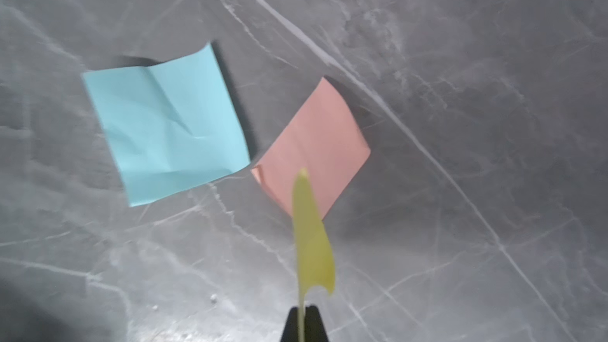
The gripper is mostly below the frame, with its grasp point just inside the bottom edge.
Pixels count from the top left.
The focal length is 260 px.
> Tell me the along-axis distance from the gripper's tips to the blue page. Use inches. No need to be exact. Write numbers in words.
four inches
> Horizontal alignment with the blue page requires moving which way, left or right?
left
